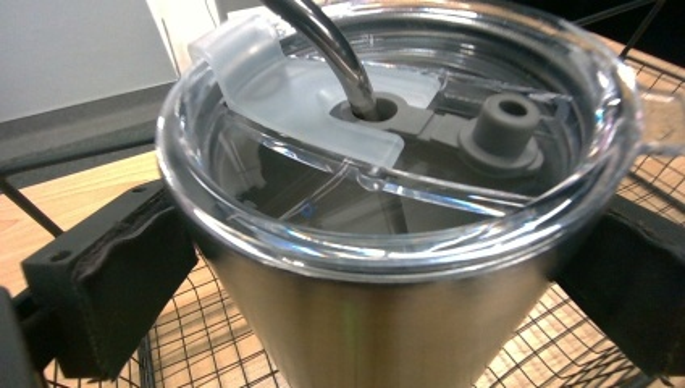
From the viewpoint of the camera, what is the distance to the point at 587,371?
187mm

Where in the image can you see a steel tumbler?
[380,322]

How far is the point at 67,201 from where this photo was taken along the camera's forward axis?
0.288 m

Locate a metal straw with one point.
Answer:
(340,55)

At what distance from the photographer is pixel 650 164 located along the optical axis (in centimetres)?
29.0
